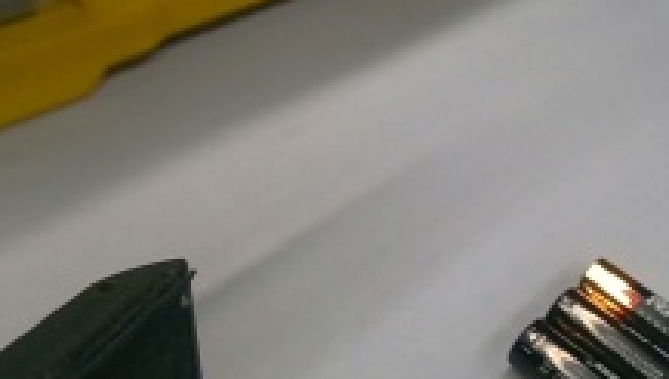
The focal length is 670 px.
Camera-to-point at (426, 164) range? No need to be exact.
21 cm

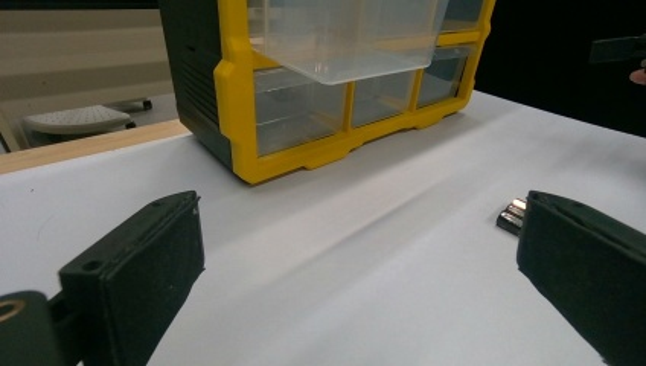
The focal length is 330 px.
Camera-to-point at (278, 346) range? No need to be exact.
18 cm

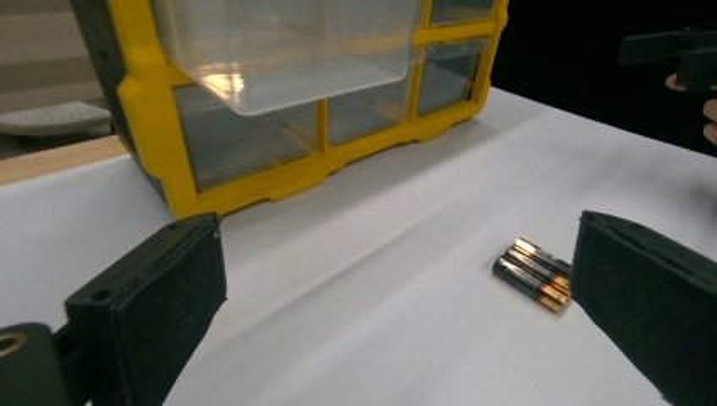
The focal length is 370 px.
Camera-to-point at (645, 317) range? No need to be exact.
7 cm

